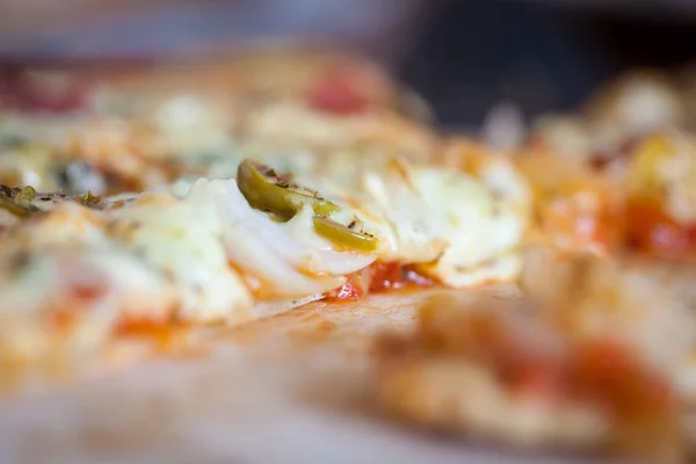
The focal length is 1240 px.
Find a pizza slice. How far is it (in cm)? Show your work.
Location: (549, 362)
Endpoints: (375, 367), (688, 357)
Span in pixels = √((688 − 375)² + (367 − 357)²) = 313 px
Real span ≈ 4.2 cm
Depth = focal length × real span / span in pixels = 1240 × 4.2 / 313 = 16.6 cm
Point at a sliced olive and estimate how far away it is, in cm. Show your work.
Location: (277, 191)
Endpoints: (237, 175), (335, 211)
Span in pixels = √((335 − 237)² + (211 − 175)²) = 104 px
Real span ≈ 1.8 cm
Depth = focal length × real span / span in pixels = 1240 × 1.8 / 104 = 21.5 cm
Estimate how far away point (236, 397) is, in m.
0.176
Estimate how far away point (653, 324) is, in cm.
16.7
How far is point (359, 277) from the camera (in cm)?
22.2
